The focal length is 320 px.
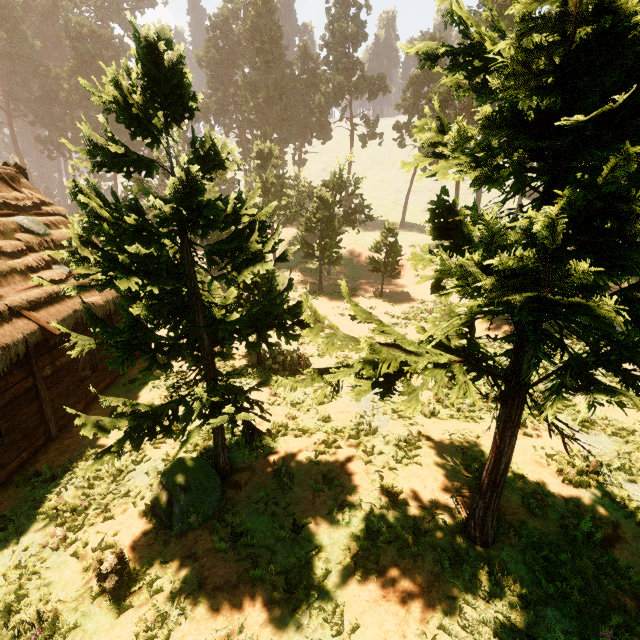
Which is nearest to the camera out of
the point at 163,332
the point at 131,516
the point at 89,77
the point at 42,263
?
the point at 131,516

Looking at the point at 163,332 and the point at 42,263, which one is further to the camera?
the point at 163,332

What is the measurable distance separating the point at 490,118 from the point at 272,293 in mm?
5103

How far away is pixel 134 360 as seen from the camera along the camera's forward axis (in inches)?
213

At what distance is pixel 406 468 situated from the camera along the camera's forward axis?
315 inches

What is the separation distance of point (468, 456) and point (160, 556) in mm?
7491

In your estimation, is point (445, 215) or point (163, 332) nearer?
point (445, 215)

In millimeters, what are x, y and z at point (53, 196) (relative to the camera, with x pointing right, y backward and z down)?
(-52571, -63125, -24362)

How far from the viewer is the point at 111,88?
439 centimetres

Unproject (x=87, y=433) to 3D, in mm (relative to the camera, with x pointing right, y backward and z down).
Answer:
(-4124, -5676, 2013)

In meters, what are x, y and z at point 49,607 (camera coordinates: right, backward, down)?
(-4.77, -5.64, 5.07)

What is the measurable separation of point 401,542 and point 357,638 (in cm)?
176

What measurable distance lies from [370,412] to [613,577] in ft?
22.3

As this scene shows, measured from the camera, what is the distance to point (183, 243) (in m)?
6.08

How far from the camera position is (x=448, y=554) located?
6.23m

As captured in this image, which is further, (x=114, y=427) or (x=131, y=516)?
(x=131, y=516)

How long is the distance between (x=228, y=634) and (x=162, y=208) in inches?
268

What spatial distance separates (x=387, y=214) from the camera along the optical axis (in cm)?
5725

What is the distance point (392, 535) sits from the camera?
6.58 metres

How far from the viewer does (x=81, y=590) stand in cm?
587

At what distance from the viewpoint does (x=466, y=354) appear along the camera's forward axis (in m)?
5.94

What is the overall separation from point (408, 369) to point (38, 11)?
9090 cm

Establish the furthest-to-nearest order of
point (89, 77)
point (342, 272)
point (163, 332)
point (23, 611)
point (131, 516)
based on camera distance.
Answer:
point (89, 77), point (342, 272), point (163, 332), point (131, 516), point (23, 611)
